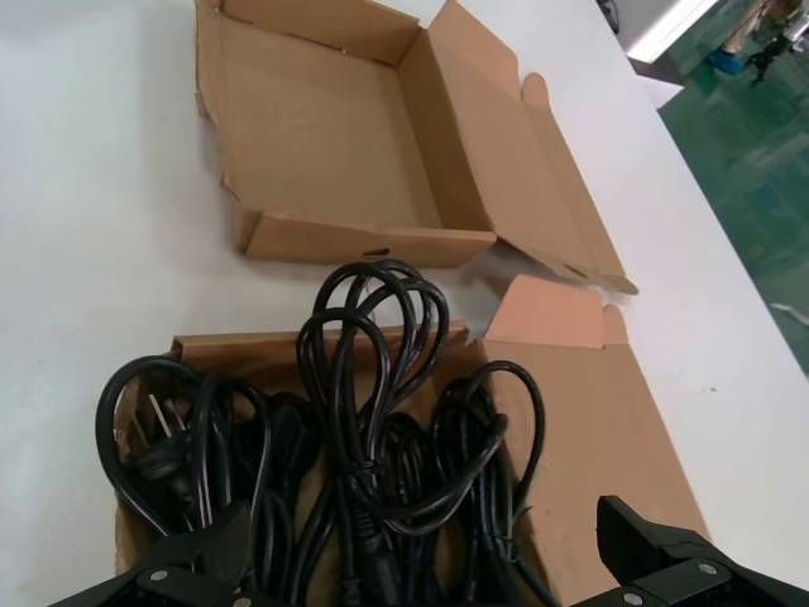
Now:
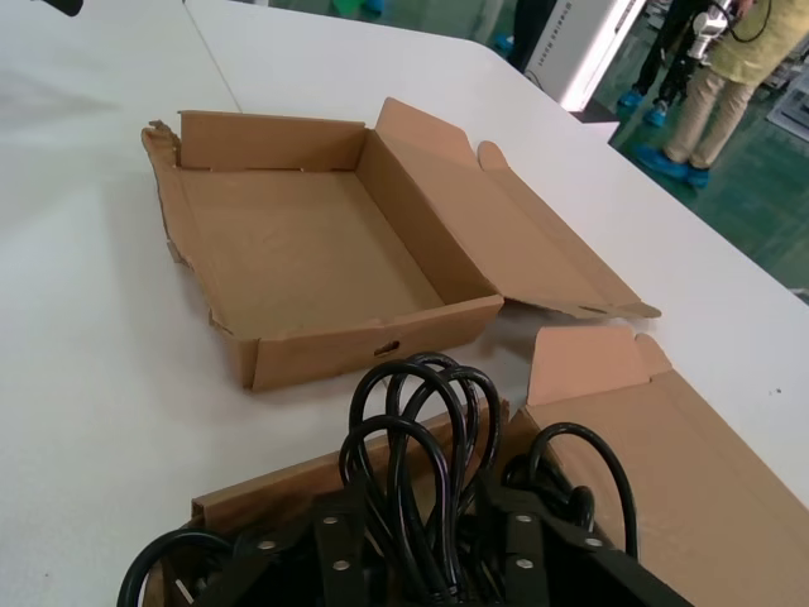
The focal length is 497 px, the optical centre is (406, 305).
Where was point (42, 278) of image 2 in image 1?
[68, 94]
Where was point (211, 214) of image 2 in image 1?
[243, 73]
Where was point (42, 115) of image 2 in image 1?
out of view
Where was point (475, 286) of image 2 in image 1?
[475, 218]
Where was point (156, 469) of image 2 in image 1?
[145, 302]
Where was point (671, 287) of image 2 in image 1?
[659, 271]
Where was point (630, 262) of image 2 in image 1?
[630, 236]
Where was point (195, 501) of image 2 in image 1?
[176, 338]
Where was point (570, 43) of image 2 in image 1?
out of view
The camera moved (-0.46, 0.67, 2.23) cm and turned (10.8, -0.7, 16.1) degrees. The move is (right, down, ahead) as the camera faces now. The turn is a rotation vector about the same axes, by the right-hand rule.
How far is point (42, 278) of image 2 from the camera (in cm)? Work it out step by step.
Match in image 1: (68, 94)
Lens distortion: small
Corrected for the turn = (68, 94) rotated by (-10.8, 0.7, -16.1) degrees = (60, 291)
Disparity in x = 60 − 42 = 18 px
Pixels from centre = 60 − 406 = -346 px
Depth = (focal length × move right − pixels from centre × move ahead) ÷ disparity = (497 × (-0.46) − (-346) × 2.23) ÷ 18 = (-228.62 − (-771.58)) ÷ 18 = 542.96 ÷ 18 = 30.2 cm
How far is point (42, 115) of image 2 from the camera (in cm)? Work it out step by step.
Match in image 1: out of view, so can't triangulate
Depth by eye ≈ 42.3 cm
